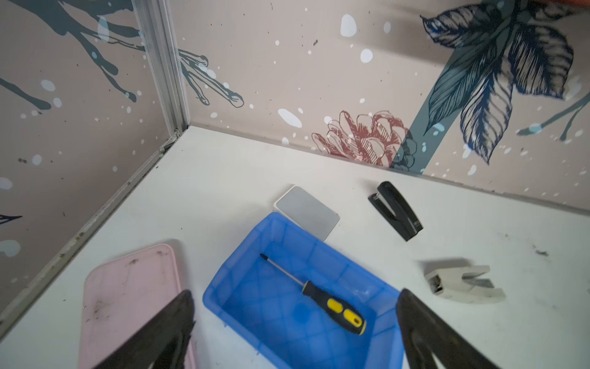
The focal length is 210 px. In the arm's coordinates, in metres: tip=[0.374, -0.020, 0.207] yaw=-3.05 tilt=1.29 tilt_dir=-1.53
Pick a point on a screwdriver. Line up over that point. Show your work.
Screwdriver: at (339, 309)
Spot straight below the gripper: (268, 354)
Gap right in the picture ≈ 0.083 m
Gap up in the picture ≈ 0.047 m
Picture right, in the arm's axes = (cos(yaw), sin(yaw)) = (cos(-3.05), sin(-3.05)) = (-0.996, -0.091)
Picture up, in the arm's axes = (-sin(yaw), cos(yaw)) = (0.091, -0.996)
Move = gap right * picture right + gap up * picture up = 0.083 * (-0.996, -0.091) + 0.047 * (0.091, -0.996) = (-0.078, -0.054) m
Target = tip + move = (0.374, -0.020) + (-0.078, -0.054) = (0.296, -0.074) m
Length of the move = sqrt((-0.078)^2 + (-0.054)^2) = 0.095 m
Lined up to begin with (within 0.02 m)? 0.095 >= 0.02, so no
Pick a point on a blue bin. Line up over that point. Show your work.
Blue bin: at (253, 296)
Spot straight below the gripper: (268, 354)
Gap right in the picture ≈ -0.021 m
Gap up in the picture ≈ 0.064 m
Picture right, in the arm's axes = (cos(yaw), sin(yaw)) = (cos(-3.05), sin(-3.05)) = (-0.996, -0.091)
Picture up, in the arm's axes = (-sin(yaw), cos(yaw)) = (0.091, -0.996)
Move = gap right * picture right + gap up * picture up = -0.021 * (-0.996, -0.091) + 0.064 * (0.091, -0.996) = (0.027, -0.062) m
Target = tip + move = (0.374, -0.020) + (0.027, -0.062) = (0.401, -0.082) m
Length of the move = sqrt(0.027^2 + (-0.062)^2) = 0.068 m
Lined up to begin with (within 0.02 m)? 0.068 >= 0.02, so no
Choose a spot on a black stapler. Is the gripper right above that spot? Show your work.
Black stapler: at (388, 200)
Spot straight below the gripper: (268, 354)
Gap right in the picture ≈ 0.204 m
Gap up in the picture ≈ 0.221 m
Picture right, in the arm's axes = (cos(yaw), sin(yaw)) = (cos(-3.05), sin(-3.05)) = (-0.996, -0.091)
Picture up, in the arm's axes = (-sin(yaw), cos(yaw)) = (0.091, -0.996)
Move = gap right * picture right + gap up * picture up = 0.204 * (-0.996, -0.091) + 0.221 * (0.091, -0.996) = (-0.183, -0.239) m
Target = tip + move = (0.374, -0.020) + (-0.183, -0.239) = (0.191, -0.259) m
Length of the move = sqrt((-0.183)^2 + (-0.239)^2) = 0.301 m
Lined up (within 0.02 m)? 0.301 >= 0.02, so no
